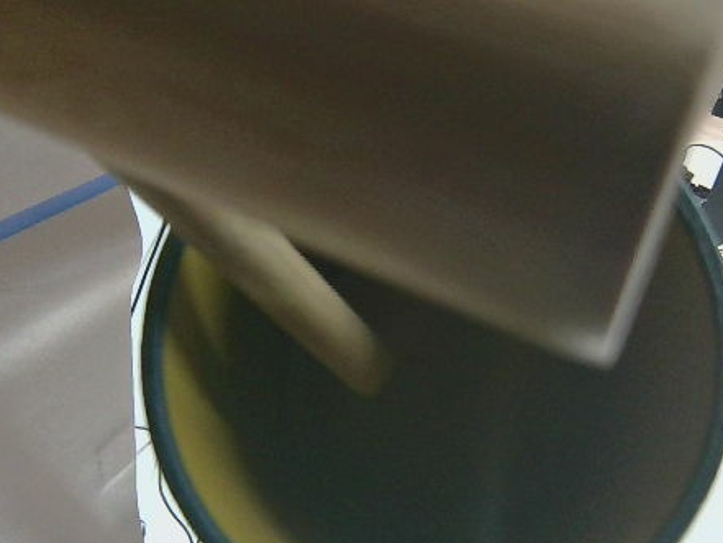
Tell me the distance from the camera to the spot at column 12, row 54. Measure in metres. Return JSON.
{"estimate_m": 0.101}
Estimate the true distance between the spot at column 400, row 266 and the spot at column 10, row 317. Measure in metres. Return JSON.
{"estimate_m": 0.370}
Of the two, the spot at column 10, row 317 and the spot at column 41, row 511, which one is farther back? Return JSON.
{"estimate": "spot at column 41, row 511"}
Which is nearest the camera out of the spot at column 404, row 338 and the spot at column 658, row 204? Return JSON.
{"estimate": "spot at column 658, row 204"}
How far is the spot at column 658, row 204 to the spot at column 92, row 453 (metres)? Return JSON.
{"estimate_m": 0.516}
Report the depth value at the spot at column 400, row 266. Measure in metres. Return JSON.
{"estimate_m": 0.099}
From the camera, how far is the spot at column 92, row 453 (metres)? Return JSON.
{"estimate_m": 0.533}
